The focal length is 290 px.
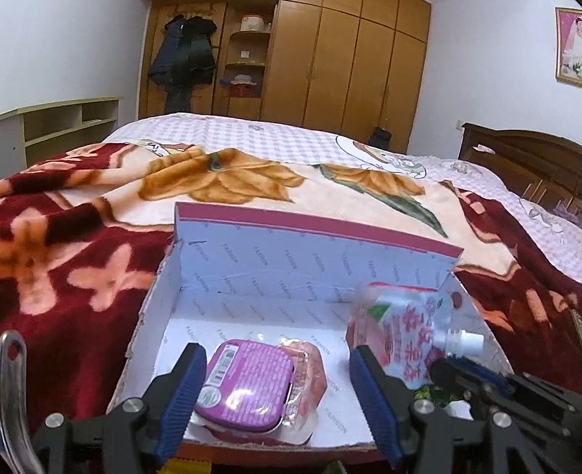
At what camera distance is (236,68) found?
107.13 inches

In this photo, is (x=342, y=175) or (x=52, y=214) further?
(x=342, y=175)

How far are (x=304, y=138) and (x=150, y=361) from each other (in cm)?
87.0

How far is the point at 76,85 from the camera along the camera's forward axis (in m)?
1.449

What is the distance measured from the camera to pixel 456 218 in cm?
61.9

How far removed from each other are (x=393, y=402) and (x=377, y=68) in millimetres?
3129

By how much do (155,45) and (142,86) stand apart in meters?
0.537

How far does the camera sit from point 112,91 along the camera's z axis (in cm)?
206.2

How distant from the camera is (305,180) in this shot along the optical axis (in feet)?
1.987

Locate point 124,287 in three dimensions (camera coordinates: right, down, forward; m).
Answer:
(-0.157, 0.044, 0.234)

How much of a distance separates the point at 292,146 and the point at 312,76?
208.7cm

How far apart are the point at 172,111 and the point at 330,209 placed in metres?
3.047

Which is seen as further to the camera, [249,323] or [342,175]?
[342,175]

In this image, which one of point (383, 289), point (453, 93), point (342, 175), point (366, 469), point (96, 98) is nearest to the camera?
point (366, 469)

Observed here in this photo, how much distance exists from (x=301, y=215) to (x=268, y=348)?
0.112m

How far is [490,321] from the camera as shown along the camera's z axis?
0.915ft

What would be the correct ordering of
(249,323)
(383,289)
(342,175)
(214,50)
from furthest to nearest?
(214,50) → (342,175) → (249,323) → (383,289)

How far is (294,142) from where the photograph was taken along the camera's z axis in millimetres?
875

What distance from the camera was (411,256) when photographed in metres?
0.258

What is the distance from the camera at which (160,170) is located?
49.3 centimetres

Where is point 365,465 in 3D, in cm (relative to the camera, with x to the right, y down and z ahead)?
(5.2, 14.7, 13.8)

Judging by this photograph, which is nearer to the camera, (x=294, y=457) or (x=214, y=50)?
(x=294, y=457)

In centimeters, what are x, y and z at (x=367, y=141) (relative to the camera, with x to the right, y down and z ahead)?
(80.0, -101.6, 282.4)
